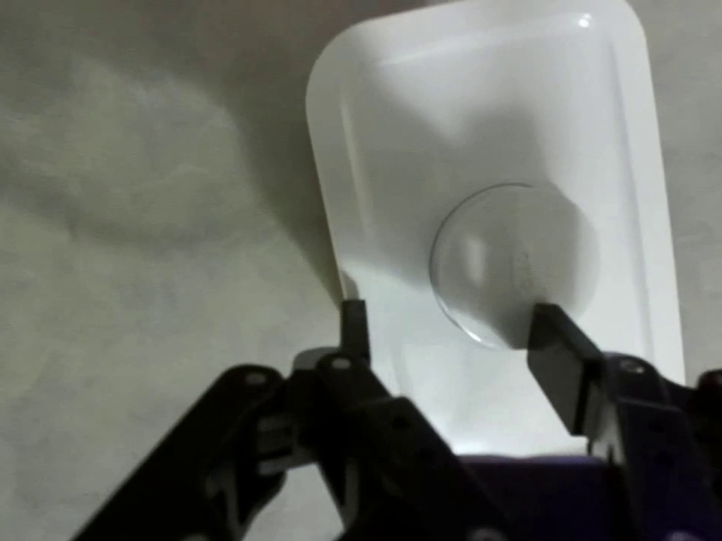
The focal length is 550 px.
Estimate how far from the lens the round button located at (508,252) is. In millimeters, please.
It's 172 mm away.
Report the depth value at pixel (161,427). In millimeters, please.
About 337 mm from the camera.
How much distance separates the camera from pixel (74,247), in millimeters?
Roughly 315 mm.
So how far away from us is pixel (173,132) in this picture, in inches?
It's roughly 12 in from the lens.
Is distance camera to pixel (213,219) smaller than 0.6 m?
yes
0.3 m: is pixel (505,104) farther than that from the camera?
no
